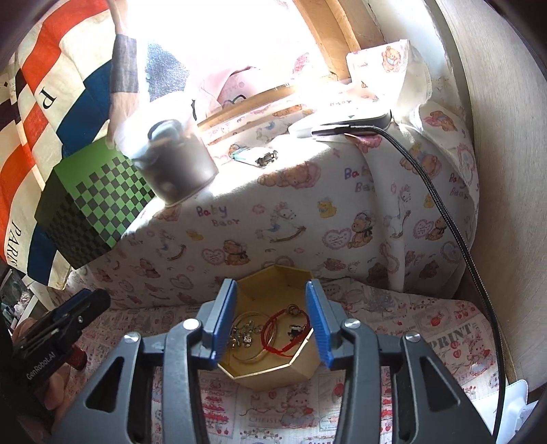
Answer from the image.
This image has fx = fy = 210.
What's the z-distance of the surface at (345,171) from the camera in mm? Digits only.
153
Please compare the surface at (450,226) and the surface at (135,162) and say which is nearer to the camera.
surface at (450,226)
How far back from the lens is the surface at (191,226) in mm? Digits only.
195
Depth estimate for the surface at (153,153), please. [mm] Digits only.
166
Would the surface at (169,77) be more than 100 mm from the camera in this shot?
Yes.
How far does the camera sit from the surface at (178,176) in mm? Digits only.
189
